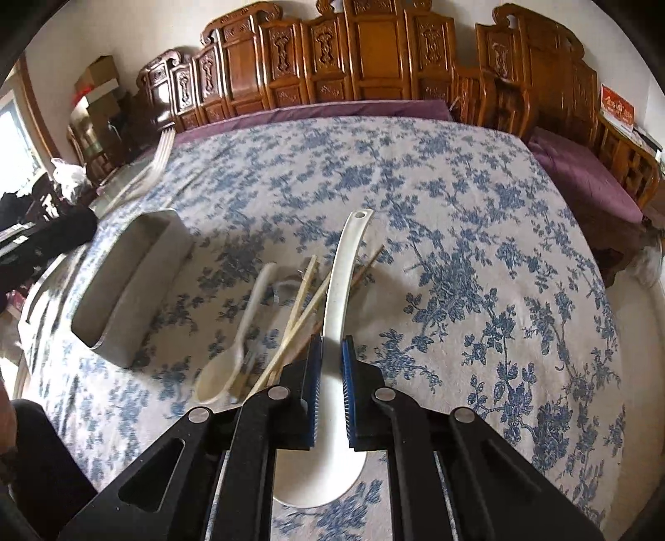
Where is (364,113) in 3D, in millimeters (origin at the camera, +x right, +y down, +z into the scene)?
(125, -627, 810)

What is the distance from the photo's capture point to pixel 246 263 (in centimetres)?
27.7

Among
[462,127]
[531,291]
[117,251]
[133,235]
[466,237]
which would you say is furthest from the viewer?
[462,127]

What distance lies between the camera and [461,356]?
0.182 m

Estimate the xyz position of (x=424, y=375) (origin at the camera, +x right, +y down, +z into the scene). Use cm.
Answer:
(7.2, 7.3, 17.9)

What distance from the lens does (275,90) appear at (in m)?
1.013

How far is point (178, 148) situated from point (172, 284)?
24.96 inches

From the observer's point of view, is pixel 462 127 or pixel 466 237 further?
pixel 462 127

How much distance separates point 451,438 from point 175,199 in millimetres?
532

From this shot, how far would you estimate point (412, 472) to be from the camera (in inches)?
1.84

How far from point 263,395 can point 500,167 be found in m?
0.463

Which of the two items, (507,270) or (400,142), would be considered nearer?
(507,270)

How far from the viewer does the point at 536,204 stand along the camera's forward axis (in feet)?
0.892

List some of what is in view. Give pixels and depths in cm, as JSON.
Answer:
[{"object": "small white spoon", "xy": [233, 349], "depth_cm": 21.4}, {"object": "blue-flowered tablecloth", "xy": [457, 207], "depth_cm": 28.3}, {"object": "white ladle-shaped spoon", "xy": [341, 283], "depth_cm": 13.0}]

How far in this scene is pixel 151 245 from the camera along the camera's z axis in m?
0.335

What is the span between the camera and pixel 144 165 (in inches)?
25.48

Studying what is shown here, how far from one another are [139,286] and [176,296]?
0.049m

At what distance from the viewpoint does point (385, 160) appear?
0.369 meters
